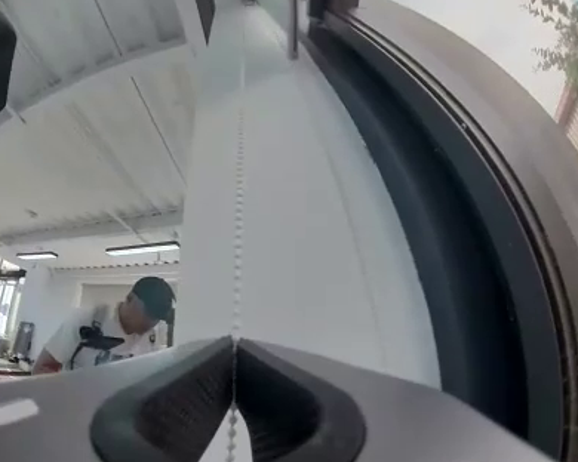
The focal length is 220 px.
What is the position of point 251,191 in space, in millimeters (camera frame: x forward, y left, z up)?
(236, 40, 42)

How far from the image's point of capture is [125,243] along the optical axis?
2.748 meters

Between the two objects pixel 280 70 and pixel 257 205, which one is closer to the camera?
pixel 257 205

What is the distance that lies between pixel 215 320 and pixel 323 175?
188 mm

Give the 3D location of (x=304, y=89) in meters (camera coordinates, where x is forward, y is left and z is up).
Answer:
(0.340, -0.034, 0.232)

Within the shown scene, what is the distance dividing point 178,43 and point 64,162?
1738 millimetres

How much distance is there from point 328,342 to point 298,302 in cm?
4.1

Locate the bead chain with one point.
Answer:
(237,200)

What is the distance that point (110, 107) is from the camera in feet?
4.092

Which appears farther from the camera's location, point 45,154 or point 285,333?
point 45,154

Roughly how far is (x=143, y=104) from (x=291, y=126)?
67.94 inches

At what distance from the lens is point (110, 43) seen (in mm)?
880

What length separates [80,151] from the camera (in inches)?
57.95

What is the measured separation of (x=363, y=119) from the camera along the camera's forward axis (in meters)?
0.278

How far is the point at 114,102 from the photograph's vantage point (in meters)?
1.231

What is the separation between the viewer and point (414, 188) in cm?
21.4

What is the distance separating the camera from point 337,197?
0.240 m

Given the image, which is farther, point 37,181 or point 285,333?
point 37,181
